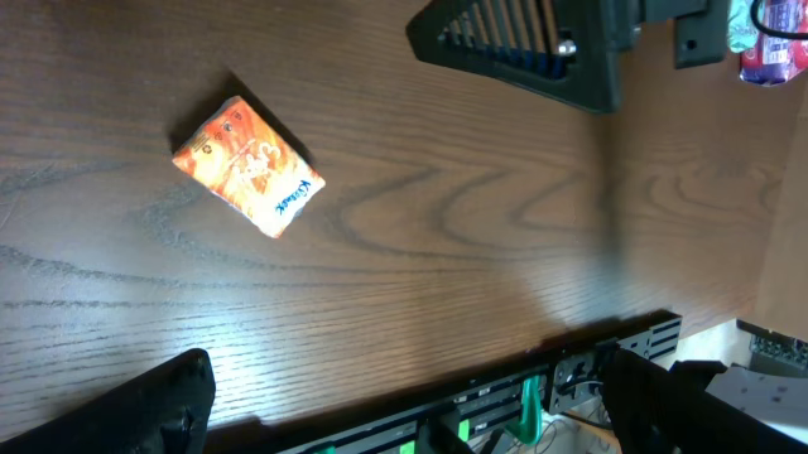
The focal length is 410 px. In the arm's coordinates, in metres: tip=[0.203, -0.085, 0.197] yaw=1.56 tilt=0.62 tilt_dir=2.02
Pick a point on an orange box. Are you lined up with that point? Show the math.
Orange box: pixel (236, 157)
Where the gripper would land if lowered vertically: (231, 225)
Error right in the image ≈ 0.000 m
Error up in the image ≈ 0.045 m
Image right, in the arm's axes = (cos(yaw), sin(yaw)) = (cos(1.56), sin(1.56)) = (0.011, 1.000)
Image up, in the arm's axes = (-sin(yaw), cos(yaw)) = (-1.000, 0.011)
Move = error right × image right + error up × image up = 0.000 × (0.011, 1.000) + 0.045 × (-1.000, 0.011) = (-0.045, 0.000) m
New position = tip + move = (0.203, -0.085) + (-0.045, 0.000) = (0.158, -0.085) m
Length of the move = √((-0.045)² + 0.000²) = 0.045 m
Lined up (within 0.02 m)? 0.045 ≥ 0.02, so no
